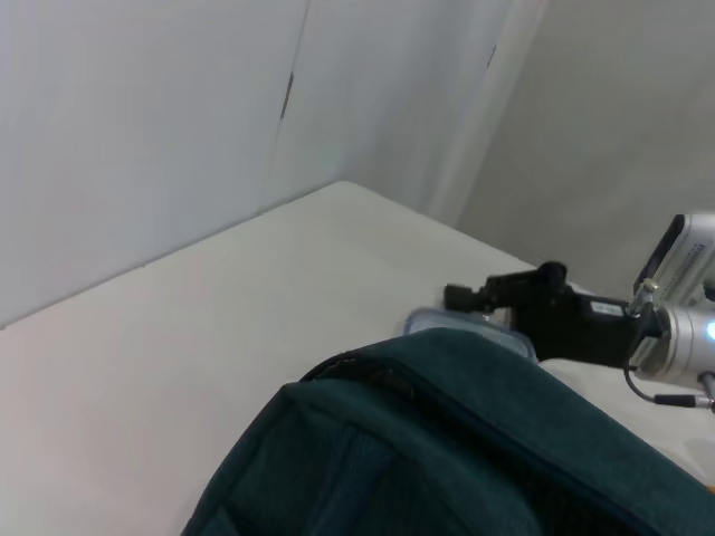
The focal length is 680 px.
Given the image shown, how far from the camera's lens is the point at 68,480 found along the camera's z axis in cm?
36.8

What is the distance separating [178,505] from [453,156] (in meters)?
1.152

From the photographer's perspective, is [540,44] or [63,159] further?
[540,44]

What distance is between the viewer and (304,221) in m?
0.738

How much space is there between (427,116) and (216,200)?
57.2cm

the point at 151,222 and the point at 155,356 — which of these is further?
the point at 151,222

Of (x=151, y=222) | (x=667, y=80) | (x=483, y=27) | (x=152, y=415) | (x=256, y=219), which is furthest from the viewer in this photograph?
(x=667, y=80)

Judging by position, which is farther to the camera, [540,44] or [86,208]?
[540,44]

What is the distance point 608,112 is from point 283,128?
1.212m

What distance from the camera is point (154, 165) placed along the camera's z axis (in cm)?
51.6

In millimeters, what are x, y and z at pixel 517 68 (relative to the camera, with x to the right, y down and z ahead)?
(401, -486, 1641)

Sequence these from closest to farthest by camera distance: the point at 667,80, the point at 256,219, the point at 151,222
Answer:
1. the point at 151,222
2. the point at 256,219
3. the point at 667,80

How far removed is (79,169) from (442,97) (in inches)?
31.37

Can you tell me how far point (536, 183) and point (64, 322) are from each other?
1.495 m

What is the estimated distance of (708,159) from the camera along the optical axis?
5.185 feet

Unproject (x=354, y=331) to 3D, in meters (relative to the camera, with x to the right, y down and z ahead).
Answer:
(0.004, 0.051, 0.583)

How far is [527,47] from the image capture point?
162.9 cm

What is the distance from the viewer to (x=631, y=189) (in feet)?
5.500

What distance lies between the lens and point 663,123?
159.9 centimetres

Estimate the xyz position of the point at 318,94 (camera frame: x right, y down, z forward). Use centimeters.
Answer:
(-3.3, -18.4, 70.9)

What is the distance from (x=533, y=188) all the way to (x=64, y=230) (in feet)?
4.919

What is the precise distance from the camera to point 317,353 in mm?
537

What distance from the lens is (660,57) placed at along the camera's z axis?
1559 millimetres
